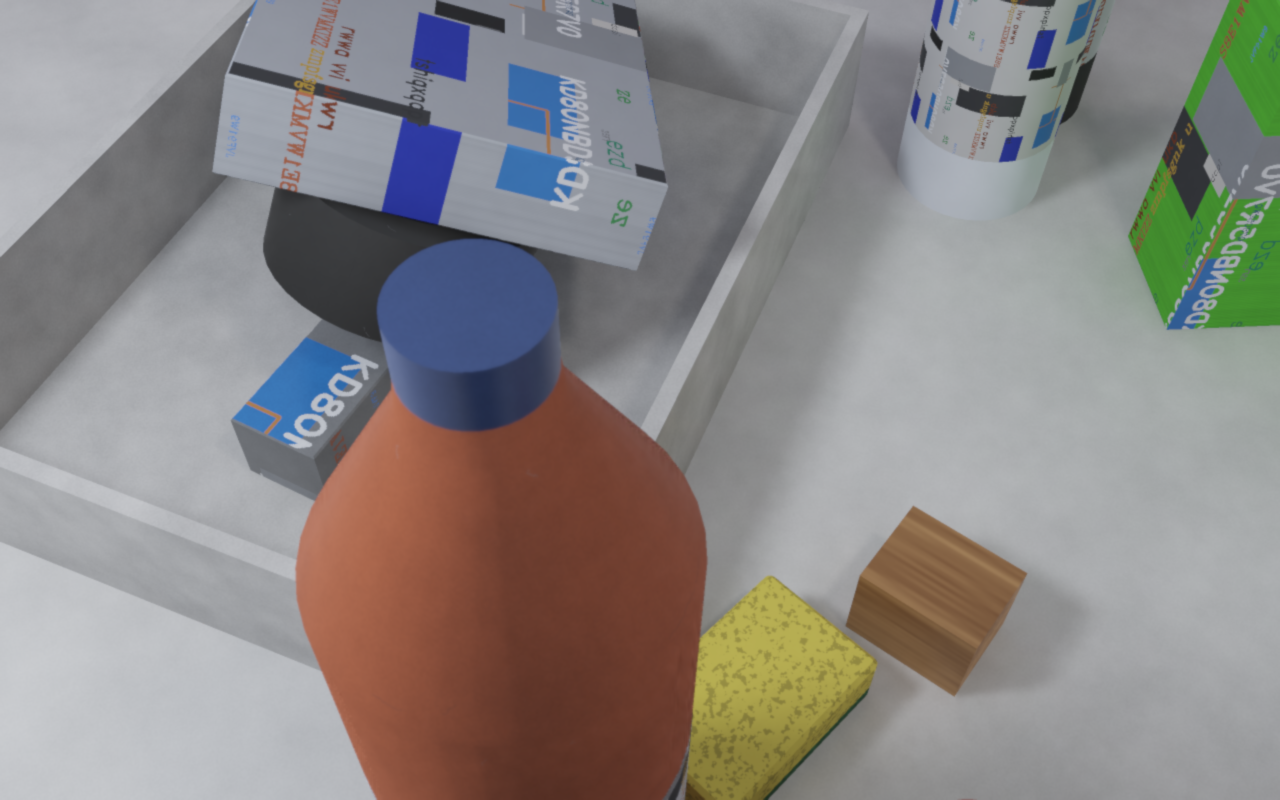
What depth does the camera see the block at x=933, y=599 at (centimeters)? -> Its depth is about 48.7 cm.
Please compute the straight-line distance between the sponge at x=768, y=693 and the block at x=933, y=599. Use centimeters. -> Approximately 7.2 cm.
please estimate depth for the bottle at x=503, y=559
Use centimeters. -> I'd say 23.3 cm.
Work out how far the spot at pixel x=858, y=625 is from the camera's viewpoint. Use centimeters. -> I'd say 51.8 cm.
As seen in the photo, which lies farther from the camera: the sponge at x=768, y=693 or the spot at pixel x=633, y=282? -> The farther one is the spot at pixel x=633, y=282.
From where the camera is, is the spot at pixel x=29, y=611 the more distant one compared to the spot at pixel x=651, y=576? -> Yes
Judging from the image, how far is the bottle at x=503, y=559 from the spot at pixel x=29, y=611 (centimeters)? -> Roughly 37.4 cm.
How far away does the spot at pixel x=713, y=744 sit from the point where this was shot (centimeters)? -> Its depth is about 46.5 cm.
